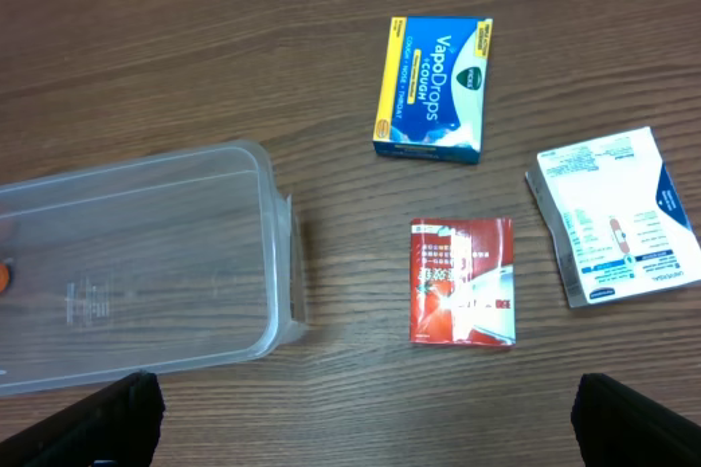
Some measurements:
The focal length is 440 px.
1. Suppose the fingertips of the gripper sit at the origin. Along the camera axes, x right, y down, z forward, where is the red packet, in centimetres?
(7.0, -2.8, 20.7)
